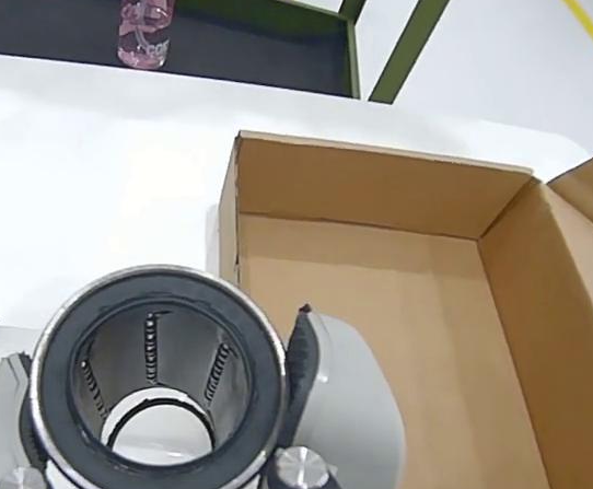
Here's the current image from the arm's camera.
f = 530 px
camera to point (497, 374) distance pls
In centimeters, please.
37 cm
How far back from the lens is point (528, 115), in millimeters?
1966 mm
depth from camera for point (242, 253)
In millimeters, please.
380 mm
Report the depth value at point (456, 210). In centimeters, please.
43 cm
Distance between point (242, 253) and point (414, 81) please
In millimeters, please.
1645 mm
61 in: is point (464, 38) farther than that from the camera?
yes
